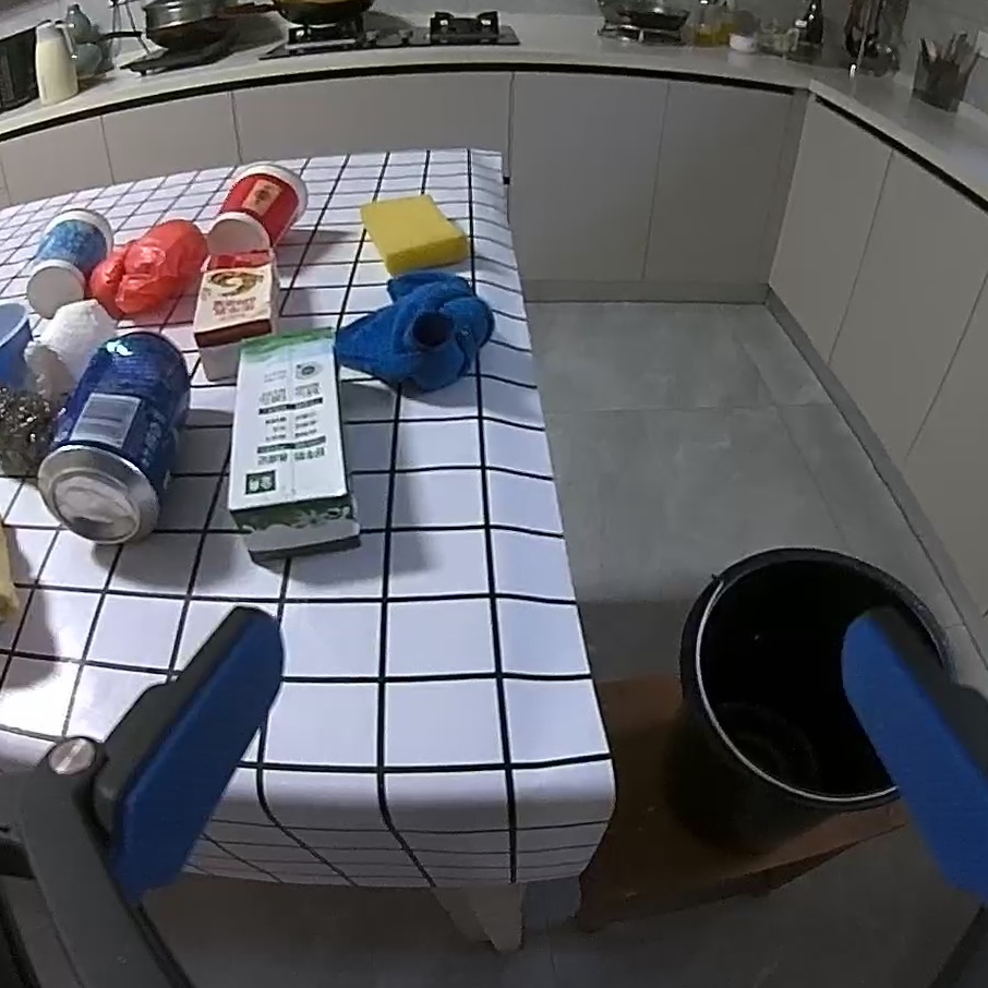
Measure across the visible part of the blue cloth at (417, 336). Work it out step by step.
Physical span ≈ 7.7 cm
Edge pixels: (376, 377), (470, 286)
Span in the image = √((470 - 376)² + (377 - 286)²) = 131 px
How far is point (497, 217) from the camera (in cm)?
57.2
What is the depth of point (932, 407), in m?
1.31
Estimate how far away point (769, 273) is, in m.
2.07
